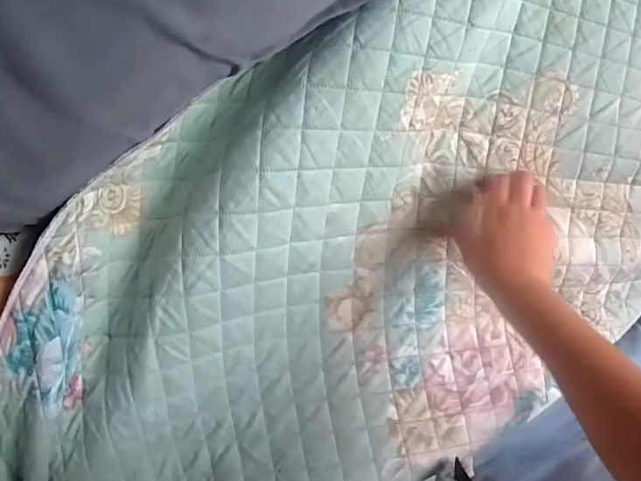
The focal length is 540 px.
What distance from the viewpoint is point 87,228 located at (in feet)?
1.422

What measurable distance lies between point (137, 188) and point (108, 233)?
0.046 meters

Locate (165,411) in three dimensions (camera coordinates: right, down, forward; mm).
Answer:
(-155, 153, 478)

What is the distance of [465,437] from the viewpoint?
1.669 ft

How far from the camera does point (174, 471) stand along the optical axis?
0.507m

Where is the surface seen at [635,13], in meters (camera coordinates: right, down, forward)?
(0.303, -0.239, 0.444)

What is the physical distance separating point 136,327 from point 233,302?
3.60 inches

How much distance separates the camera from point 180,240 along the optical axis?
0.438 metres

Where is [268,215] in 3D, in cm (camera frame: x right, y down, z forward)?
(-4.3, -2.0, 44.6)

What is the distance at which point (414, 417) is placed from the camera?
0.520 m

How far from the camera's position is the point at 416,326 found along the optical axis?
1.784ft

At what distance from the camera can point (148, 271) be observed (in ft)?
1.514

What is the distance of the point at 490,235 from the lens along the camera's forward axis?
1.492 ft

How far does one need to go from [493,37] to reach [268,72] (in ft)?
0.664

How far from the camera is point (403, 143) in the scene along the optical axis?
466 millimetres
